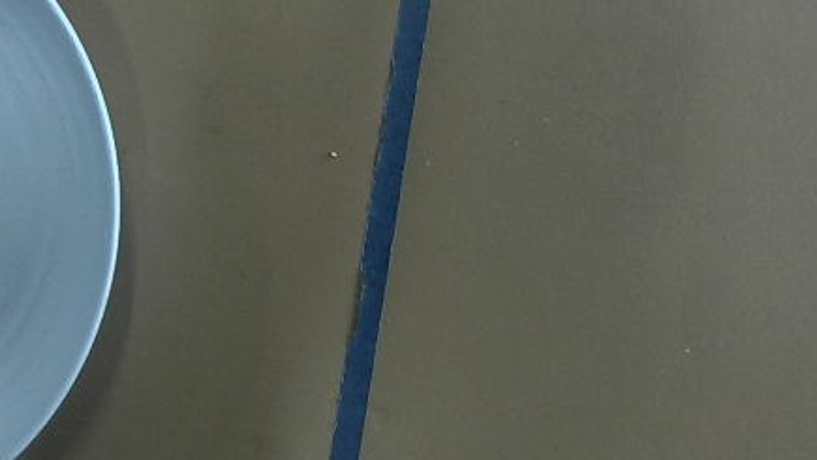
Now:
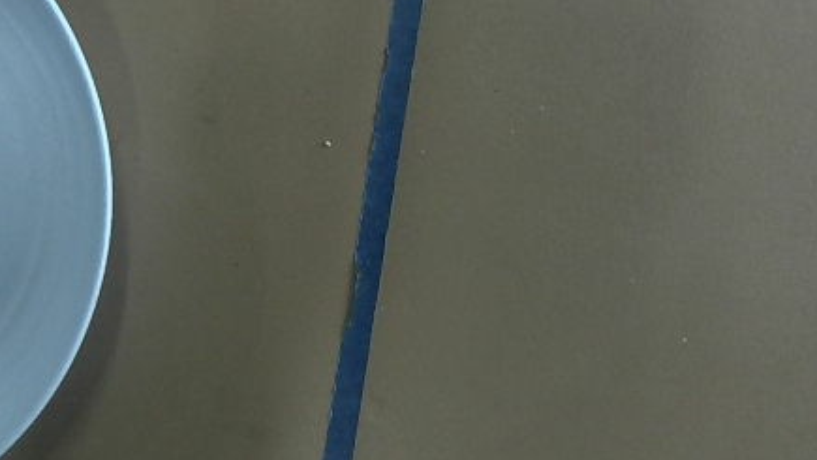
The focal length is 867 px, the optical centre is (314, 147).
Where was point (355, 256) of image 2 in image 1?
[361, 266]
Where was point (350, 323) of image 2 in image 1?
[355, 333]
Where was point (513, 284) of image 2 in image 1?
[518, 294]
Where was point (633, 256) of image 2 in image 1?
[637, 267]
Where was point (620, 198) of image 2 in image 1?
[624, 209]
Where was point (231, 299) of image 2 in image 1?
[237, 309]
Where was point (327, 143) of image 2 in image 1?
[333, 154]
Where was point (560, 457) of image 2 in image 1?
out of view
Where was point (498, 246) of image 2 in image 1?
[503, 257]
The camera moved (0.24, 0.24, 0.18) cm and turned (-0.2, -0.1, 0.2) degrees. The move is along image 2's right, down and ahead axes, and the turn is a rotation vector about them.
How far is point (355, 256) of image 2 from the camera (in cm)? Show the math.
In image 1: (361, 266)
Lens distortion: small
With the camera's turn undone = (361, 266) rotated by (0.2, 0.1, -0.2) degrees = (363, 263)
Shift in x = 363 - 355 = 8 px, too small to triangulate
Depth by eye ~ 29.8 cm
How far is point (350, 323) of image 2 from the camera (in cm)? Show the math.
In image 1: (355, 333)
Lens distortion: small
With the camera's turn undone = (355, 333) rotated by (0.2, 0.1, -0.2) degrees = (357, 330)
Shift in x = 357 - 350 = 7 px, too small to triangulate
Depth by eye ~ 29.8 cm
